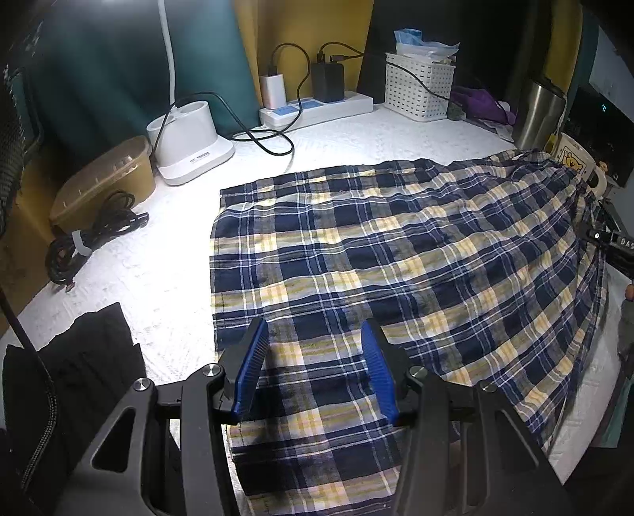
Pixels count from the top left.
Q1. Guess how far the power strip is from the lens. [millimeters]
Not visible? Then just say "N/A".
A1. 317

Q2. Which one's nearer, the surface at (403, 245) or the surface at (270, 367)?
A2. surface at (270, 367)

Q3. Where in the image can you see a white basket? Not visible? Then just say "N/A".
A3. (415, 87)

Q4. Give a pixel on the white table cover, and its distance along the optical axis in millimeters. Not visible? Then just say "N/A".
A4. (165, 278), 177 millimeters

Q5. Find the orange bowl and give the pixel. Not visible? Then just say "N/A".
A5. N/A

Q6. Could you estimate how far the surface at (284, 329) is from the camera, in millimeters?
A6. 142

